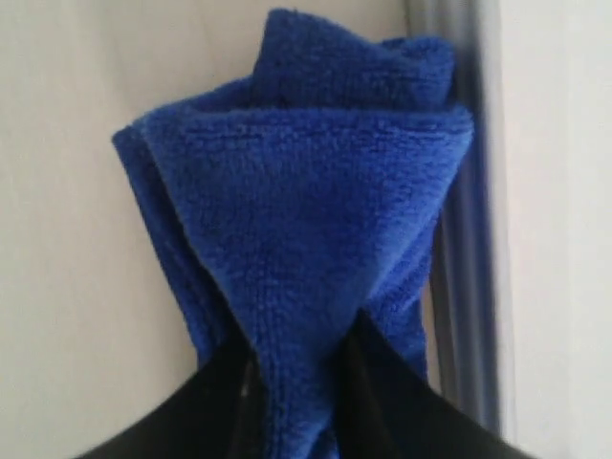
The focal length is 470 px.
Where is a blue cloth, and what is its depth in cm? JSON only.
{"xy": [307, 210], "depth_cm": 9.2}
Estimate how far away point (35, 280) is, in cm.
12.8
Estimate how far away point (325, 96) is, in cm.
9.6
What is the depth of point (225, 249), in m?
0.09
